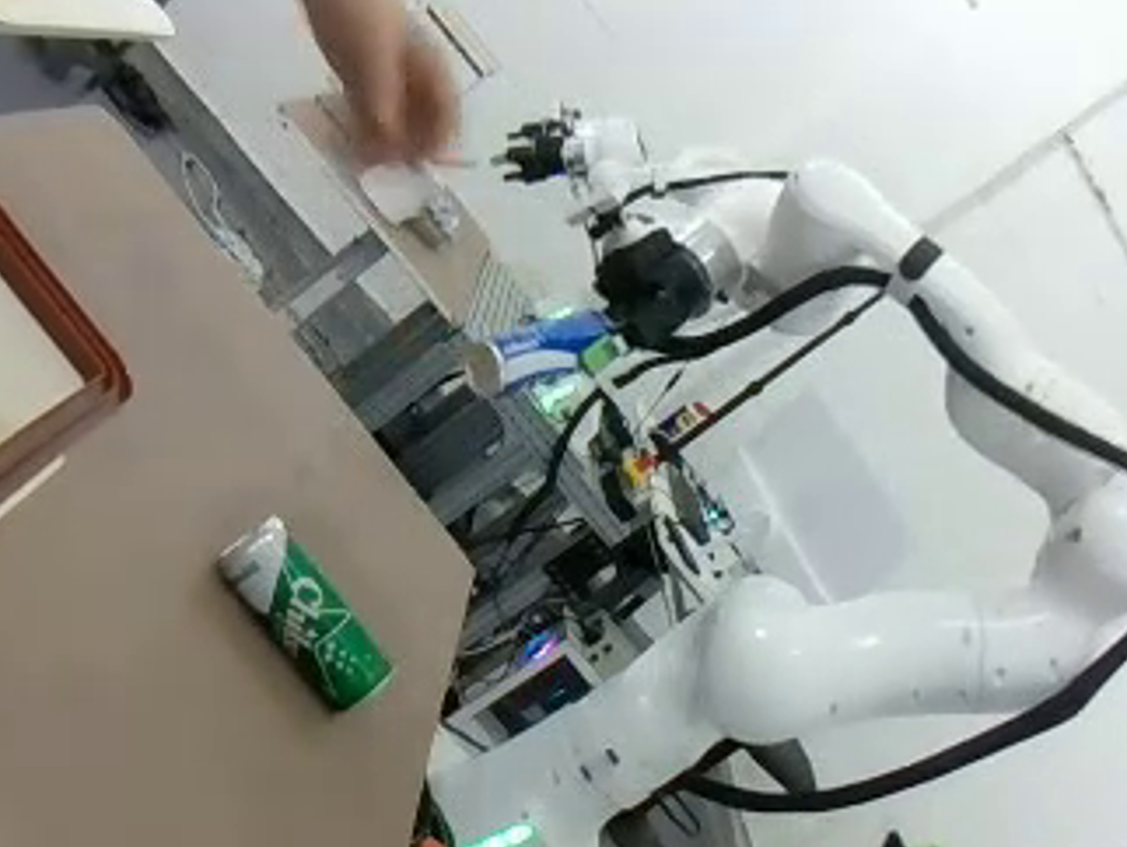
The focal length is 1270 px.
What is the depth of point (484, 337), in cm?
275.9
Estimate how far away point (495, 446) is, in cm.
291.2
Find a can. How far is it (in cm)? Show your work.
Position in the image: (271, 575)
Opposite edges: (242, 536), (369, 694)
Span in the image = √((369 - 242)² + (694 - 536)²) = 203 px
Actual span ≈ 13.5 cm
Distance = focal length × actual span / span in the image = 1270 × 13.5 / 203 = 84.5 cm
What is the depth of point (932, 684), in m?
0.979
